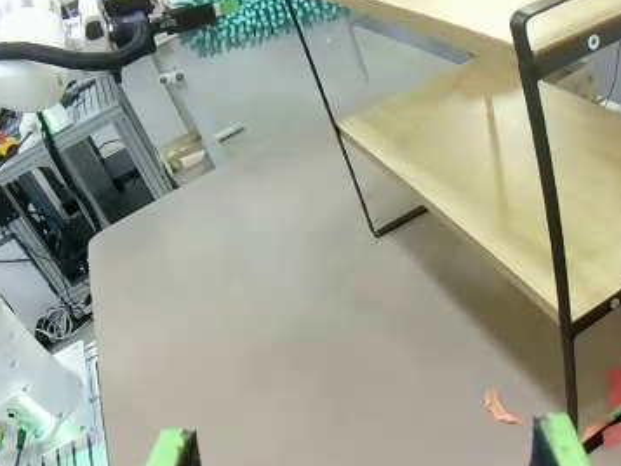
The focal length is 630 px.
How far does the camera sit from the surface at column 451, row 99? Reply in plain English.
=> The surface at column 451, row 99 has a depth from the camera of 647 millimeters.
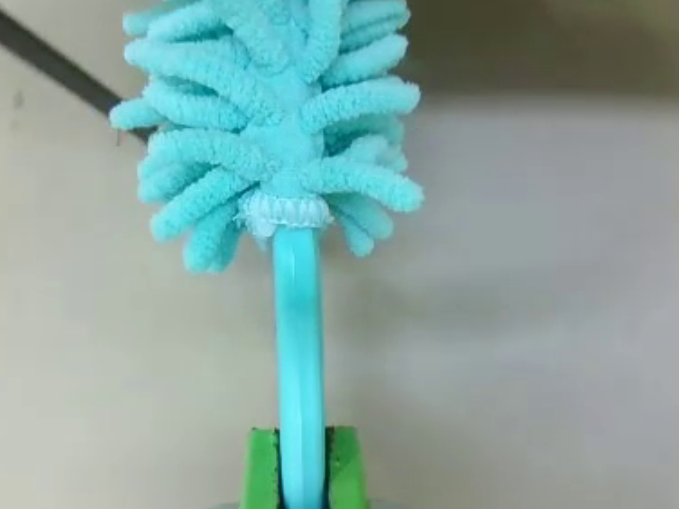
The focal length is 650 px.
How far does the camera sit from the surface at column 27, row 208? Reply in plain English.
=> The surface at column 27, row 208 has a depth from the camera of 273 millimeters.
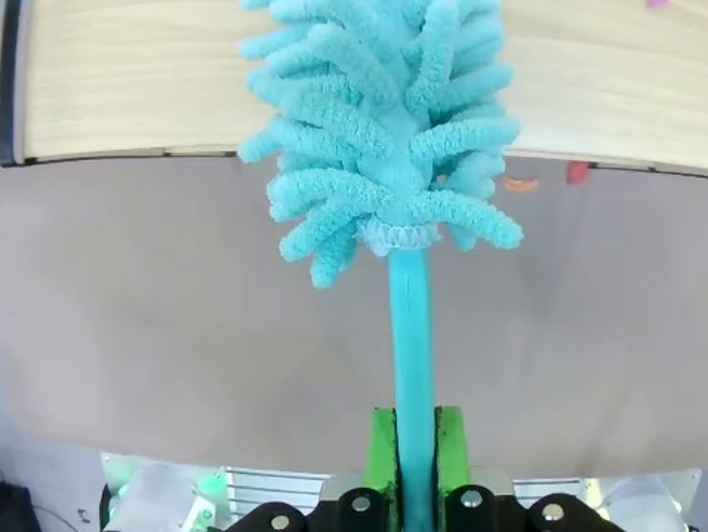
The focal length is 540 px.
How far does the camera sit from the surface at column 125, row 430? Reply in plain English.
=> The surface at column 125, row 430 has a depth from the camera of 664 millimeters.
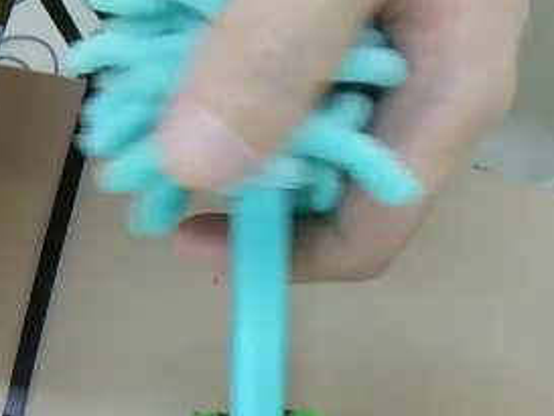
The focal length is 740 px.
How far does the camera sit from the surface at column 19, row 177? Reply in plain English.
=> The surface at column 19, row 177 has a depth from the camera of 407 millimeters.
